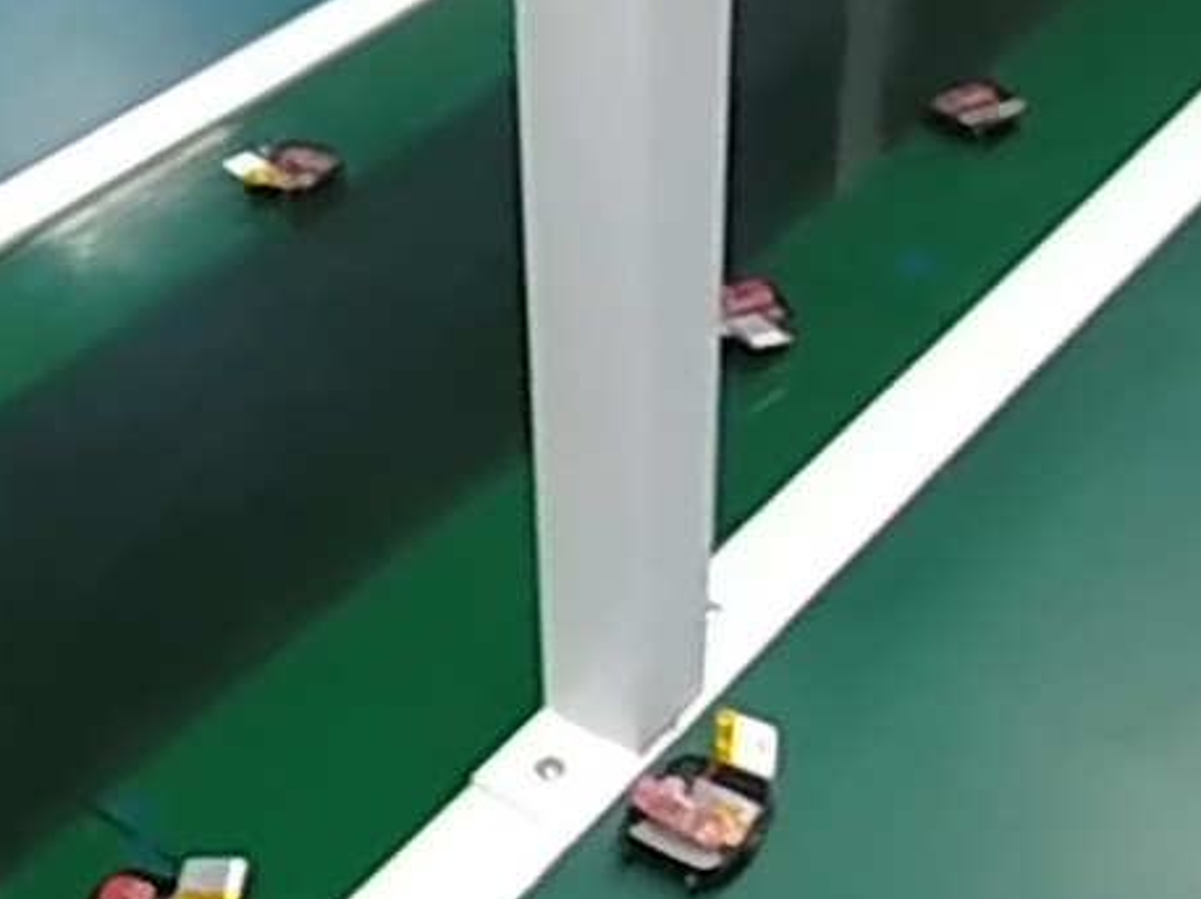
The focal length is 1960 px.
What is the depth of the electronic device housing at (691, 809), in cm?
61.6
